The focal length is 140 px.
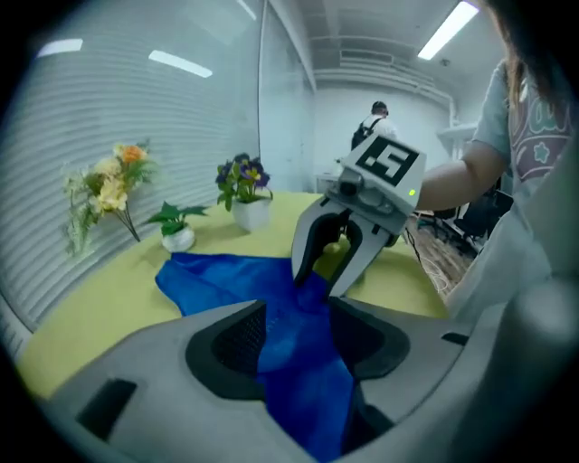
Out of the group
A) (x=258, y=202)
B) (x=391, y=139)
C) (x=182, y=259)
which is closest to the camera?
(x=391, y=139)

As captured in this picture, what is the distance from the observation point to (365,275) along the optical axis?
0.569 feet

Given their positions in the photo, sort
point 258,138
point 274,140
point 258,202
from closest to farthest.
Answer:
point 258,202 → point 258,138 → point 274,140

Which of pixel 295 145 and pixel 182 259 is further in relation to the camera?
pixel 295 145

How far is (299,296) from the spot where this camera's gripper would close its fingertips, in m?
0.041

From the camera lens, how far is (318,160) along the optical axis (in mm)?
2529

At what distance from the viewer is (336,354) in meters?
0.100

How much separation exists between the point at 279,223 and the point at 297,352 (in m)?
0.260

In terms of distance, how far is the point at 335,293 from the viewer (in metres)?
0.116

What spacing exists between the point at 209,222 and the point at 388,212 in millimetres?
374

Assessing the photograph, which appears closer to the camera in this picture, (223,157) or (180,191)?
(180,191)

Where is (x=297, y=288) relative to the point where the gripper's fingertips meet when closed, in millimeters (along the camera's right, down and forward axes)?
(-3, 14, 46)

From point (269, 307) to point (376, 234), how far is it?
0.137m

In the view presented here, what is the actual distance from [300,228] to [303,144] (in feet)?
6.248

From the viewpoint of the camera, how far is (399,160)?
110 millimetres

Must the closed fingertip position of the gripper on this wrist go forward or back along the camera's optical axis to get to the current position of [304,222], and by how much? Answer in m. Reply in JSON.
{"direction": "forward", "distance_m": 0.051}

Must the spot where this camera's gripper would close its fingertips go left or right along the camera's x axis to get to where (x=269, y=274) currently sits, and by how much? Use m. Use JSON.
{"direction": "left", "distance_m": 0.040}

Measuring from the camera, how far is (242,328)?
0.062 metres

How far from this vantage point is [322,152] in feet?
8.053

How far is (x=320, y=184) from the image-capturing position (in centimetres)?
222.7

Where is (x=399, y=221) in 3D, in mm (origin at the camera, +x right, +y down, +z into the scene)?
(113, -11, 123)

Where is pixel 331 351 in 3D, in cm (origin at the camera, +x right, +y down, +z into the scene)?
(3.4, 10.7, 9.6)

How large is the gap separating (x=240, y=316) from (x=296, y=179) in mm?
1592

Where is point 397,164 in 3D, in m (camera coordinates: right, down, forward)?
(0.106, -0.068, 0.110)

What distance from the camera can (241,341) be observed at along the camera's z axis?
6.0cm

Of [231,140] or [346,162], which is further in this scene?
[231,140]

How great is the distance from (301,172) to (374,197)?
1745 mm
